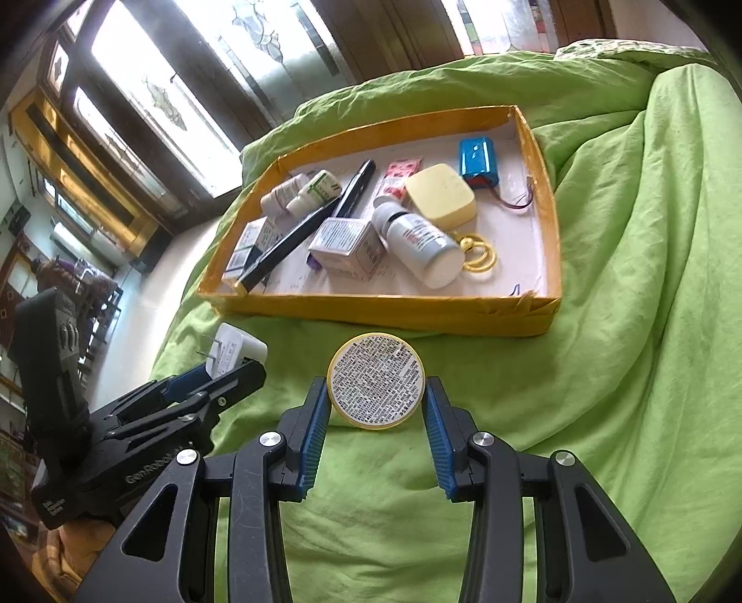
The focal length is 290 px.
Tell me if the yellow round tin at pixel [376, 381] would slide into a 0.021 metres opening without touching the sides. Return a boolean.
false
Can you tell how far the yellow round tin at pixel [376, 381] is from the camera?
~11 centimetres
